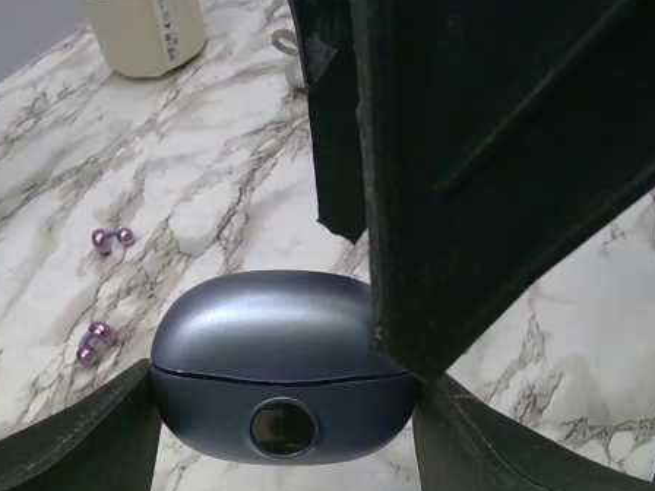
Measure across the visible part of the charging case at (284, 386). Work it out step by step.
True span ≈ 4.4 cm
Edge pixels: (284, 271), (284, 463)
Apparent span = 463 - 271 = 192 px
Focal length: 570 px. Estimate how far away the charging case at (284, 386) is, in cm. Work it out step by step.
Distance = focal length * true span / apparent span = 570 * 4.4 / 192 = 13.1 cm
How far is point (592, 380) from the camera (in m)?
0.301
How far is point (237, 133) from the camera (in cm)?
49.6
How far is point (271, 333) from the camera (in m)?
0.124
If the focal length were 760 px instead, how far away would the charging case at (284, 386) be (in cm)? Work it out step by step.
Distance = focal length * true span / apparent span = 760 * 4.4 / 192 = 17.4 cm
